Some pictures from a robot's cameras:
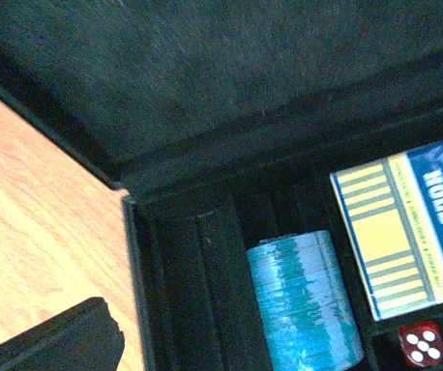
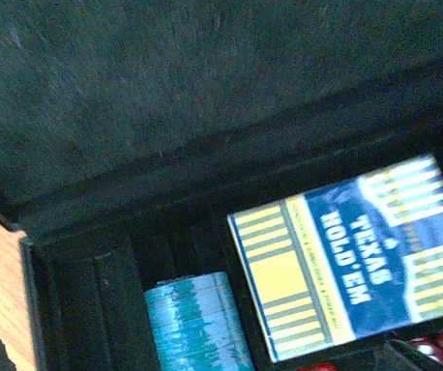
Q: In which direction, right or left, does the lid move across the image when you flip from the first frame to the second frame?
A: Left
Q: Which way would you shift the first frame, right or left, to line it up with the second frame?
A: Left
